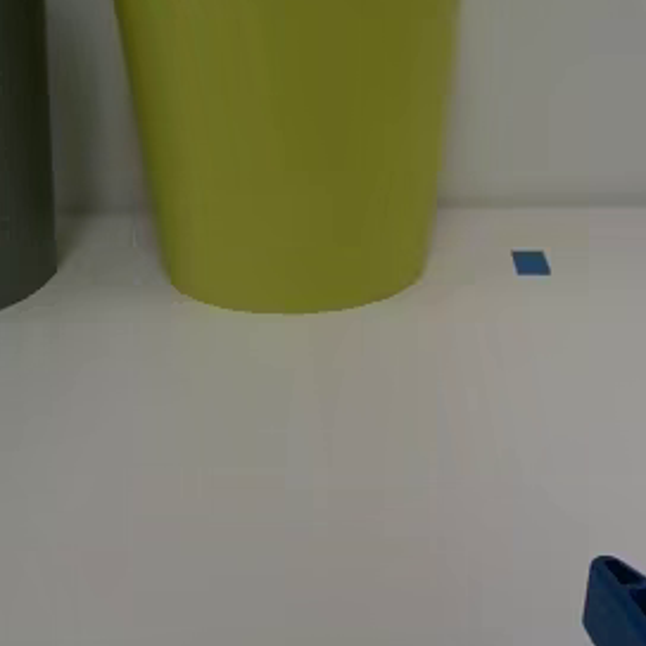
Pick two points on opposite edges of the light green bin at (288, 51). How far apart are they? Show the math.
Real size ≈ 16.5 cm
Edge pixels: (132, 79), (453, 64)
Apparent size = √((453 - 132)² + (79 - 64)²) = 321 px
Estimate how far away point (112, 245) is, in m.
0.61
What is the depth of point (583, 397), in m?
0.41
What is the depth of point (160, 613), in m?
0.30
